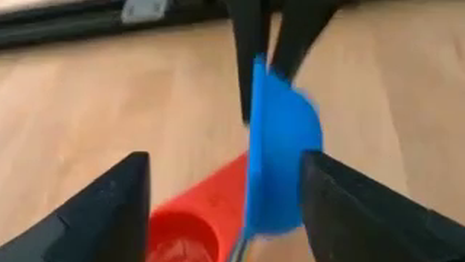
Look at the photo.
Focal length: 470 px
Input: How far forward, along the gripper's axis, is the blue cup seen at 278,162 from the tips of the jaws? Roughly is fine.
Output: 3 centimetres
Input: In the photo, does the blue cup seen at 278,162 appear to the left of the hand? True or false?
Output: false
